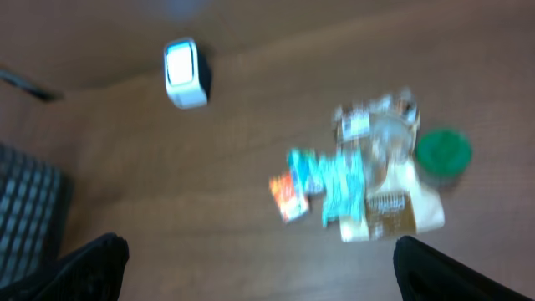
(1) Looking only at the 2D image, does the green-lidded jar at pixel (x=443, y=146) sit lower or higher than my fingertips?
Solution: higher
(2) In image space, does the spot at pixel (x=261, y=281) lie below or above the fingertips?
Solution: below
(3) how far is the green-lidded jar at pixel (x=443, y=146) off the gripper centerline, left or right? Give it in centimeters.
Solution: right: 24.2 cm
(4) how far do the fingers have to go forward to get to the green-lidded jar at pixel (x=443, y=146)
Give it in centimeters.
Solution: 26.6 cm
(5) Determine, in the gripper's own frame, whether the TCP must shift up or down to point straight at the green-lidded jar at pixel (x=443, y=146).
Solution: down
